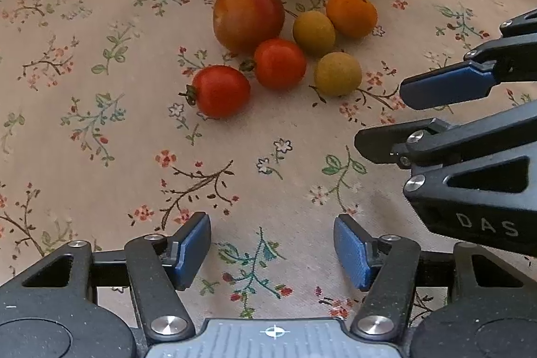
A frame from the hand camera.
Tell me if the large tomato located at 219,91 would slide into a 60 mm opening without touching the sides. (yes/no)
Yes.
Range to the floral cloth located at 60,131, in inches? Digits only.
8
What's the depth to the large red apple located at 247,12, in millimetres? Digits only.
188
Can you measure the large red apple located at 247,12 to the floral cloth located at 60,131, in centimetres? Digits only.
14
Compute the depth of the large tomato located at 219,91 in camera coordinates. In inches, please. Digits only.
7
